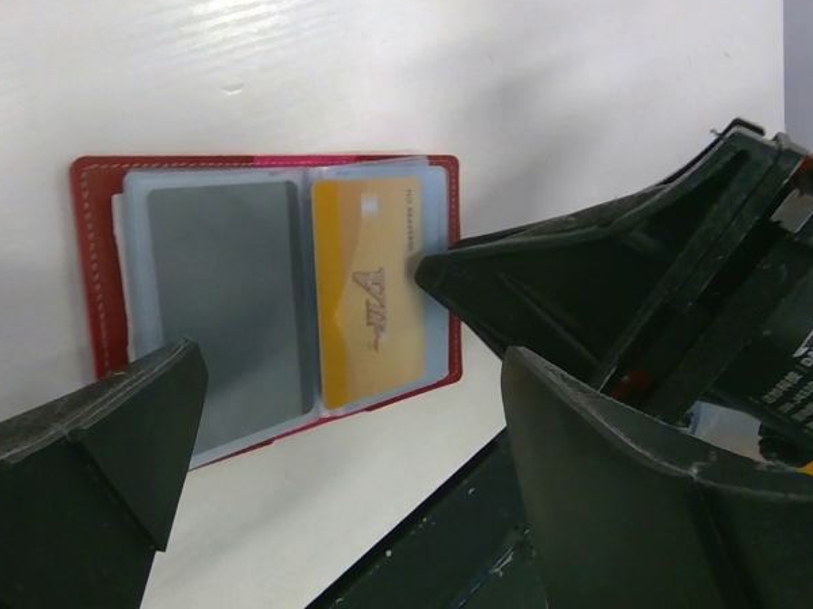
**Question:** How far does the gold credit card lie from the point of view of this shot? (in m)
**Answer:** 0.223

**Question:** What is the longest dimension of the gold credit card? (in m)
**Answer:** 0.085

